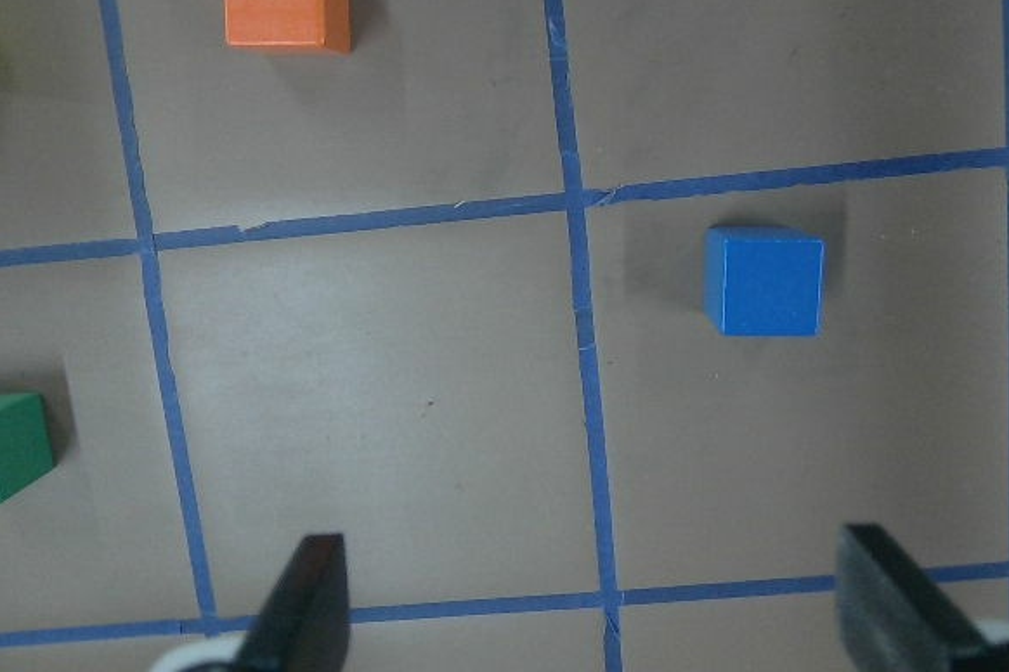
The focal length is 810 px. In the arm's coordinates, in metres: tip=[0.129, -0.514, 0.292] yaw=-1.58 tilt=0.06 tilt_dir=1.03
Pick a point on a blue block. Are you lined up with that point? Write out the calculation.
Blue block: pixel (763, 272)
Spot straight below the gripper: (575, 314)
Error right in the image ≈ 0.093 m
Error up in the image ≈ 0.027 m
Image right, in the arm's axes = (cos(yaw), sin(yaw)) = (cos(-1.58), sin(-1.58)) = (-0.009, -1.000)
Image up, in the arm's axes = (-sin(yaw), cos(yaw)) = (1.000, -0.009)
Move = error right × image right + error up × image up = 0.093 × (-0.009, -1.000) + 0.027 × (1.000, -0.009) = (0.026, -0.093) m
Target = tip + move = (0.129, -0.514) + (0.026, -0.093) = (0.155, -0.607) m
Distance to move = √(0.026² + (-0.093)²) = 0.097 m
Lined up (within 0.02 m)? 0.097 ≥ 0.02, so no
